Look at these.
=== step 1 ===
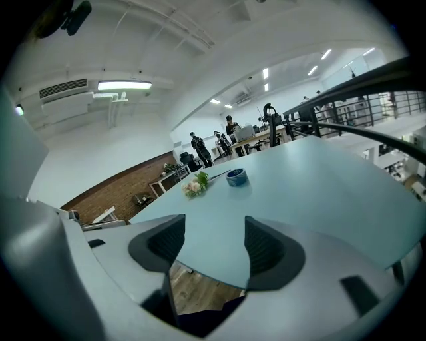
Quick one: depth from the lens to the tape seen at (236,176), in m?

0.39

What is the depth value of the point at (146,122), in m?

2.91

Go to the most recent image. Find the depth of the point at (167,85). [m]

2.36

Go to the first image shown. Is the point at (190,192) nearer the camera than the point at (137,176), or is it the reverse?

point at (190,192)

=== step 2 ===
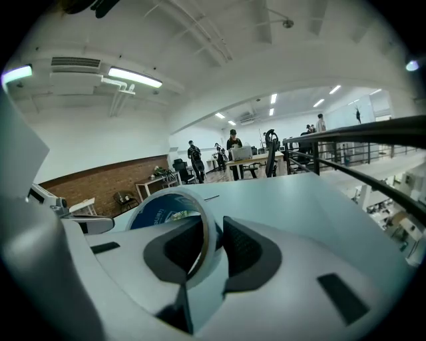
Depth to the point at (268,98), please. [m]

3.91

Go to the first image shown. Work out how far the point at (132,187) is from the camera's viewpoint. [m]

2.37

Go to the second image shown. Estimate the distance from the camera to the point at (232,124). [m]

5.89

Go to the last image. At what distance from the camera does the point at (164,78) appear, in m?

1.96

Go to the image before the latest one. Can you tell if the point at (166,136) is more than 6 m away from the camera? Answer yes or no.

No.

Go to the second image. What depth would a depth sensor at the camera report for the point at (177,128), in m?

3.20

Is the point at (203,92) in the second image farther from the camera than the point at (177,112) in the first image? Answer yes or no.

No.

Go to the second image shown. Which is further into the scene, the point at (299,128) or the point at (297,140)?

point at (299,128)

